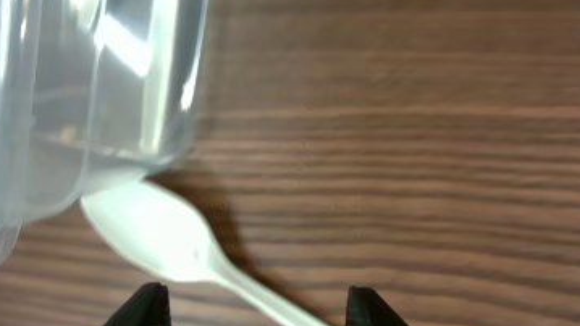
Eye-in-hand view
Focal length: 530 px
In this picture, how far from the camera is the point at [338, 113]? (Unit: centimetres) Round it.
18 centimetres
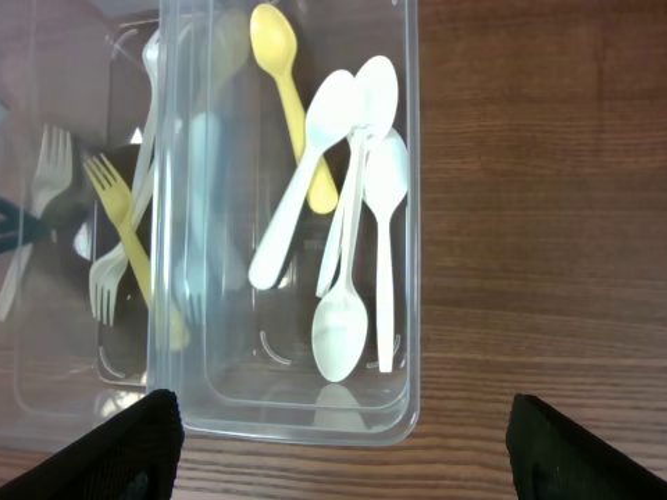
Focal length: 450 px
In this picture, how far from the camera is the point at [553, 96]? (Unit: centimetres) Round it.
30 centimetres
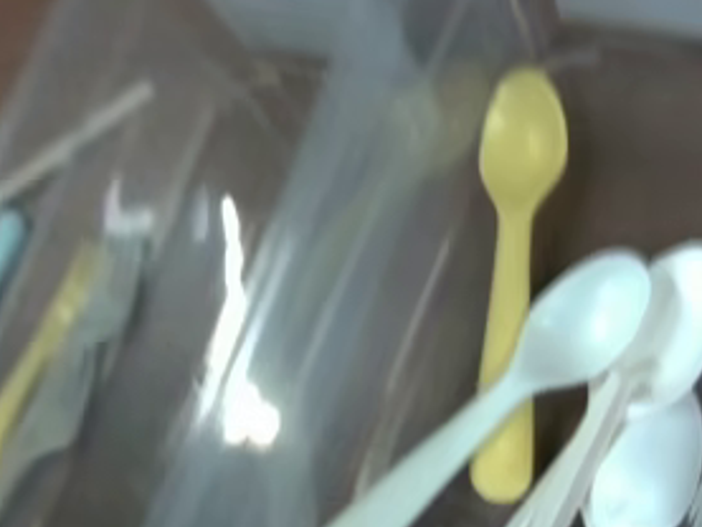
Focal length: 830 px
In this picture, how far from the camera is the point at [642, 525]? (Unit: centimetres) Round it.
26 centimetres
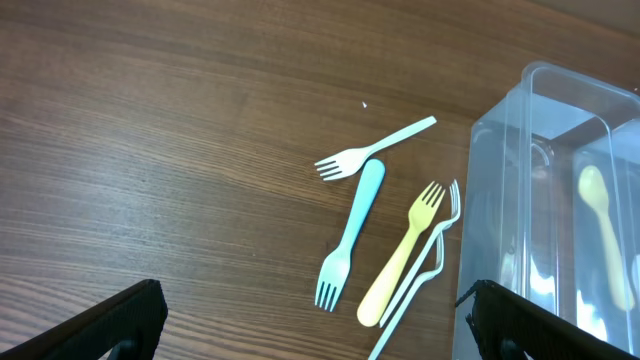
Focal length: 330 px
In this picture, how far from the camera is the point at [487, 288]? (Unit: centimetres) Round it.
9 centimetres
